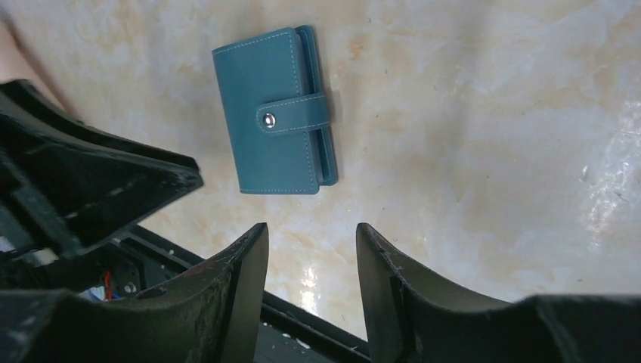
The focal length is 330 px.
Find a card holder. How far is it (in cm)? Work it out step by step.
Position in the image: (276, 150)
Edges: (262, 35), (291, 193)
Apparent size = √((291 - 262)² + (193 - 35)²) = 161 px
Actual size ≈ 10.4 cm
Distance = focal length · actual size / apparent size = 330 · 10.4 / 161 = 21.3 cm
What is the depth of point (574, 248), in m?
0.166
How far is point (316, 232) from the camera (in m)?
0.247
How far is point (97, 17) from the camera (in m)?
0.307
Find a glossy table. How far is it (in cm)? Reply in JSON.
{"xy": [484, 150], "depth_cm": 17.5}
